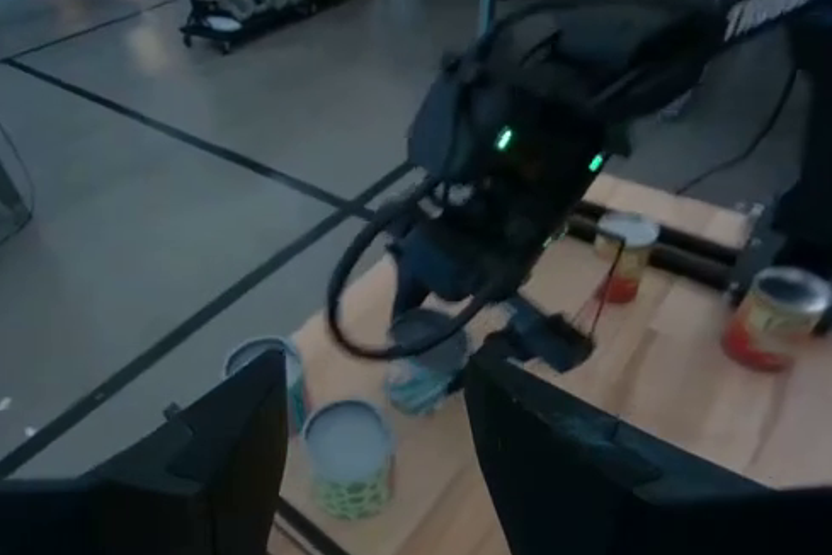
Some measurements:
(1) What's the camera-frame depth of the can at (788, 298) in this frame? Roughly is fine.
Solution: I'd estimate 23in.
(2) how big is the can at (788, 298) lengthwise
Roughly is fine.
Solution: About 5in.
